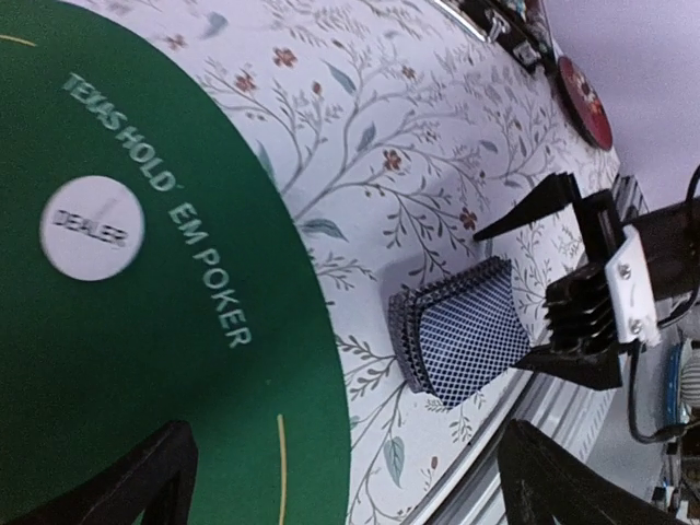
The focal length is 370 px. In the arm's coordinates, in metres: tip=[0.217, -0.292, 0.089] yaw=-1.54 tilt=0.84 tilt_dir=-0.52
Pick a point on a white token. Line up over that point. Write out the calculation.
White token: at (93, 216)
Where the gripper would land: (260, 405)
Error right in the picture ≈ -0.085 m
Error up in the picture ≈ 0.079 m
Picture right, in the arm's axes = (cos(yaw), sin(yaw)) = (cos(-1.54), sin(-1.54)) = (0.031, -1.000)
Picture up, in the arm's axes = (-sin(yaw), cos(yaw)) = (1.000, 0.031)
Move = error right × picture right + error up × picture up = -0.085 × (0.031, -1.000) + 0.079 × (1.000, 0.031) = (0.076, 0.087) m
New position = tip + move = (0.217, -0.292) + (0.076, 0.087) = (0.293, -0.205) m
Distance to move = √(0.076² + 0.087²) = 0.116 m
Lined up already (within 0.02 m)? 0.116 ≥ 0.02, so no
